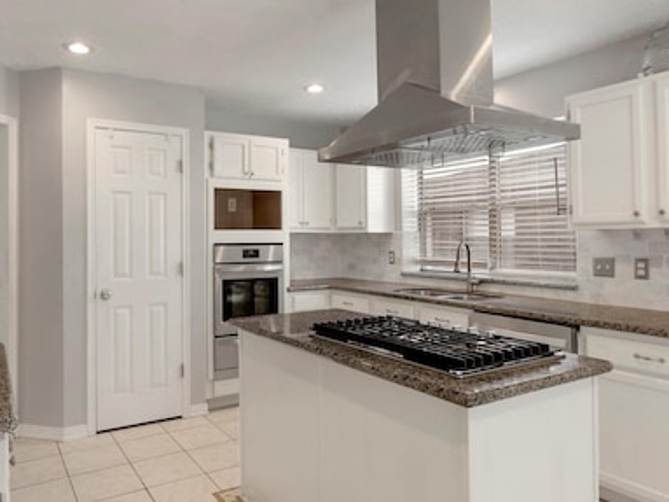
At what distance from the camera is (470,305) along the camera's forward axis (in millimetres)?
3284

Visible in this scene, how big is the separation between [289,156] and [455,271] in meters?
1.67

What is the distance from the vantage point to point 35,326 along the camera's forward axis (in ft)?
10.2

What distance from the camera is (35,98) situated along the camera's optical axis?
3.06 meters

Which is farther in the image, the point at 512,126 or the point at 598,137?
the point at 598,137

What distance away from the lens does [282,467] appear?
7.24ft

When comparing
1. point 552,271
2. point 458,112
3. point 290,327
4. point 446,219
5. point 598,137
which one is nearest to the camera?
point 458,112

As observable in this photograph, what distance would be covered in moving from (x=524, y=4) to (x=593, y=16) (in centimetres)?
43

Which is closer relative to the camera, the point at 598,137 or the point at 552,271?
the point at 598,137

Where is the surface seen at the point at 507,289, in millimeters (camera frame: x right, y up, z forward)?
(1180, -260, 3848)

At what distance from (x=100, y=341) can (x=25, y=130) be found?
1509mm

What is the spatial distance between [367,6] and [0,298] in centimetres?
286

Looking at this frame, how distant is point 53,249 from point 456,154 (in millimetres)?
2522

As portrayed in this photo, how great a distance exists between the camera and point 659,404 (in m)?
2.53

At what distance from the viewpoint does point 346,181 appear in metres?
4.73

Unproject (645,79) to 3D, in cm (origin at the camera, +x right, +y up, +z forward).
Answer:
(153, 87, 280)

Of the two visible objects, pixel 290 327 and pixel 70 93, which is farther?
pixel 70 93

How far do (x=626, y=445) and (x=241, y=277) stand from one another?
8.27 ft

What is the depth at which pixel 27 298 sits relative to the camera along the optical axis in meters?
3.11

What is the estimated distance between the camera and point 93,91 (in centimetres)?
317

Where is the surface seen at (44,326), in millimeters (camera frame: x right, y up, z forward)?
(-1912, -498, 3113)

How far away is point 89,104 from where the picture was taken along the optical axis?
3161 millimetres

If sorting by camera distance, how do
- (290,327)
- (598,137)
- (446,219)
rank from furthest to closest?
(446,219)
(598,137)
(290,327)
